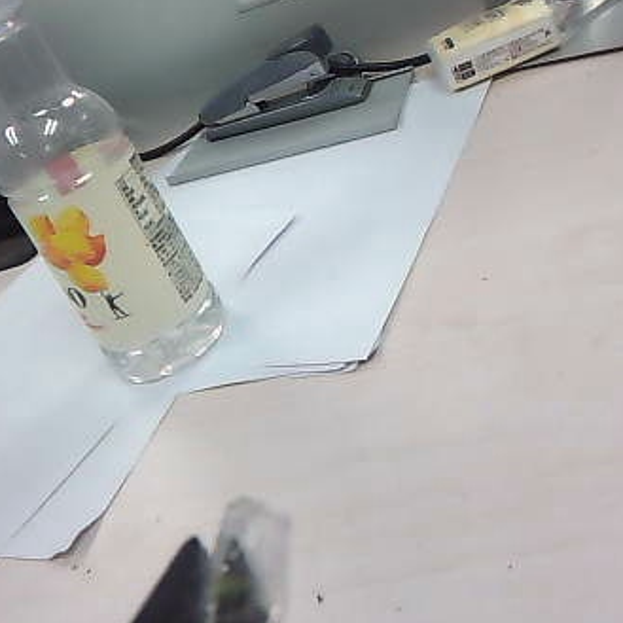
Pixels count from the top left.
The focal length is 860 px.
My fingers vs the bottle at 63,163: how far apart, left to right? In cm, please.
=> Roughly 9.6 centimetres left for the bottle at 63,163.
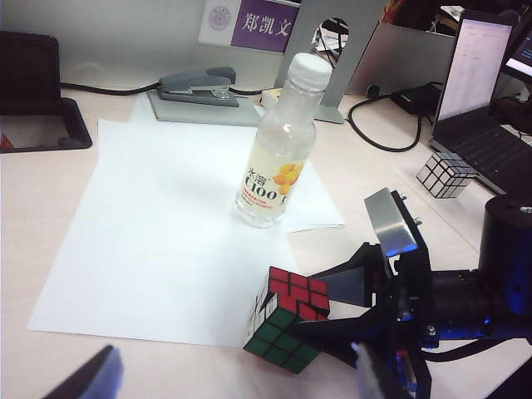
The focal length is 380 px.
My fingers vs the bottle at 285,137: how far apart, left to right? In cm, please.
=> Roughly 1.9 centimetres right for the bottle at 285,137.
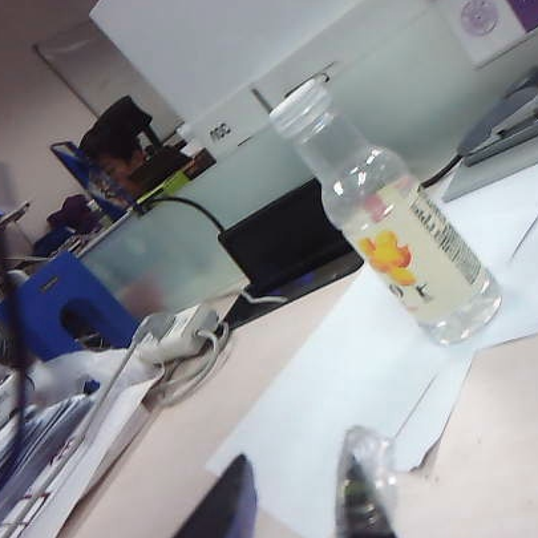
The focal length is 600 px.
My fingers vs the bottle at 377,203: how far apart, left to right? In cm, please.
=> Roughly 2.0 centimetres right for the bottle at 377,203.
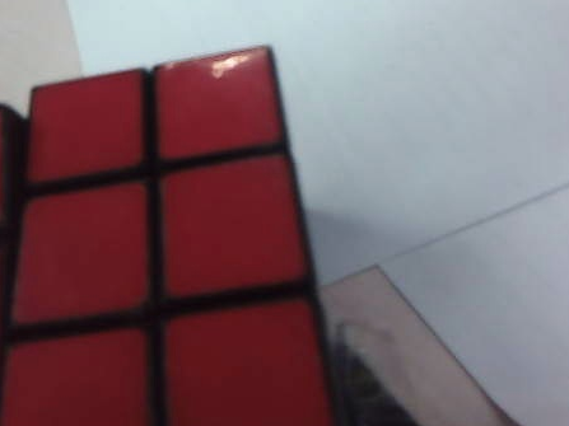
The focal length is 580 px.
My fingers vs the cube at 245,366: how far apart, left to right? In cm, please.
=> Roughly 1.3 centimetres right for the cube at 245,366.
